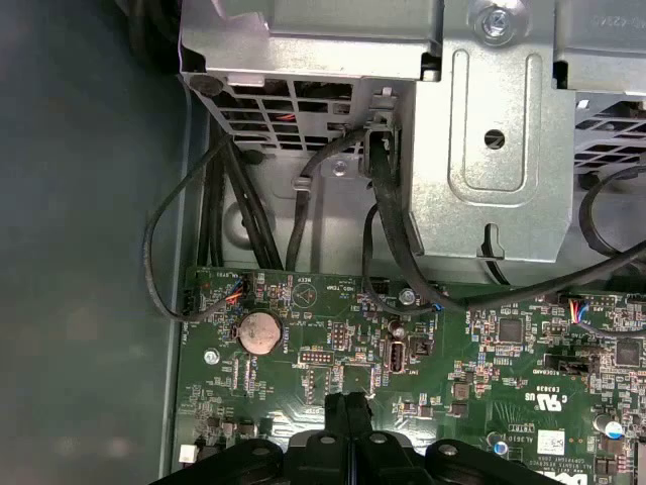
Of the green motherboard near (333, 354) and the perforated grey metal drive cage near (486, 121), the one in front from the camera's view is the perforated grey metal drive cage.
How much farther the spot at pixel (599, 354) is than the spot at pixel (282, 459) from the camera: 0.095 metres.
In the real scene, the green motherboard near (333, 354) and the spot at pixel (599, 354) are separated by 0.130 metres, point to point.
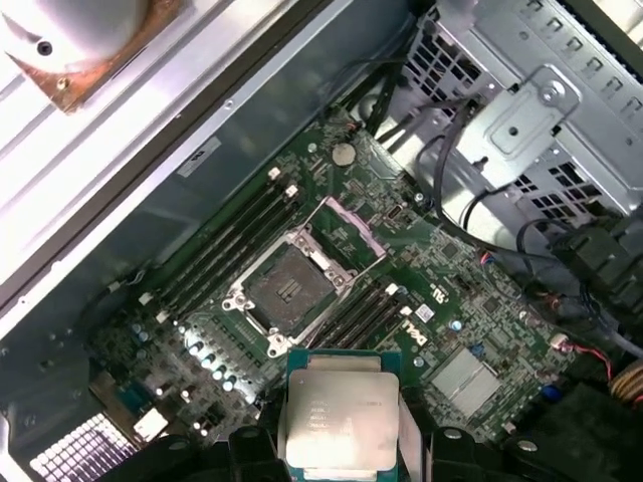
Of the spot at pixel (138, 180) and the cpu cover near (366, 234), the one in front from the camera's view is the spot at pixel (138, 180).
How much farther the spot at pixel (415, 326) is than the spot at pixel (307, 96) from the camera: 0.052 metres.
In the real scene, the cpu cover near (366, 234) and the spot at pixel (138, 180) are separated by 0.198 metres, point to point.
